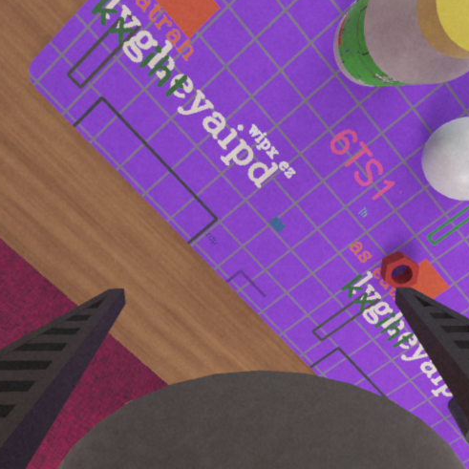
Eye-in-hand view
### Looking down the gripper's axis, how far ahead of the tips is the nut?
A) 103 mm
B) 48 mm
C) 70 mm
D) 152 mm
A)

### Looking down the gripper's axis, how far ahead of the tips is the ball?
A) 65 mm
B) 252 mm
C) 496 mm
D) 128 mm
A)

### Looking down the gripper's axis, how far ahead of the tips is the spot at (302,216)?
A) 154 mm
B) 218 mm
C) 108 mm
C)

### Looking down the gripper's axis, how far ahead of the tips is the spot at (307,189)?
A) 108 mm
B) 221 mm
A)

### Looking down the gripper's axis, how far ahead of the tips is the spot at (121,206)?
A) 114 mm
B) 178 mm
A)

### Left or right of the claw is the bottle?
A) left
B) right
B)

### Operator check: the spot at (302,216) left or right of TCP?
A) right
B) left
A)

